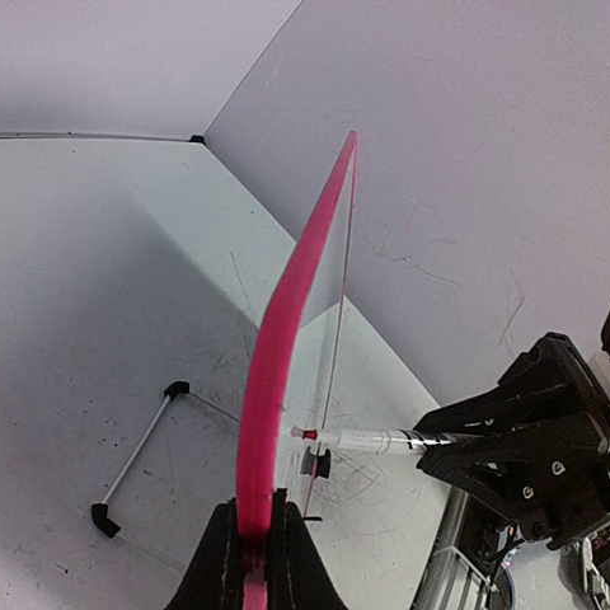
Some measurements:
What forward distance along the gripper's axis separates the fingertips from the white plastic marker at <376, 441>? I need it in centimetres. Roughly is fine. 5cm.
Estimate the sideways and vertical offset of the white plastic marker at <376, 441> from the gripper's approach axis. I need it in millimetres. Right by 44mm, then down by 29mm.
